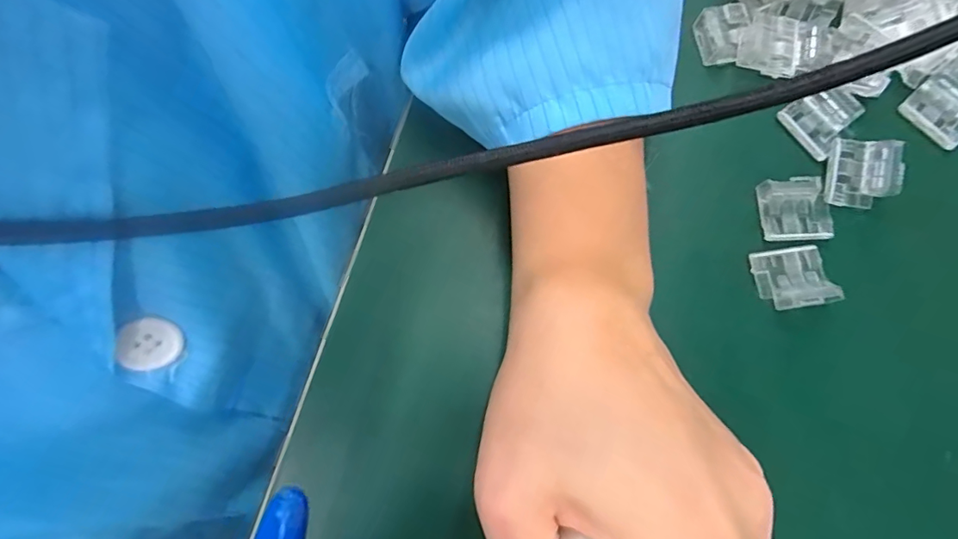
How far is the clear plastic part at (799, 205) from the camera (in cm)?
21.0
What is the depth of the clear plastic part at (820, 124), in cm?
22.0
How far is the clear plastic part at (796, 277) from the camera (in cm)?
20.8
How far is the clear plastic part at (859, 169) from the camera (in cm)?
21.3
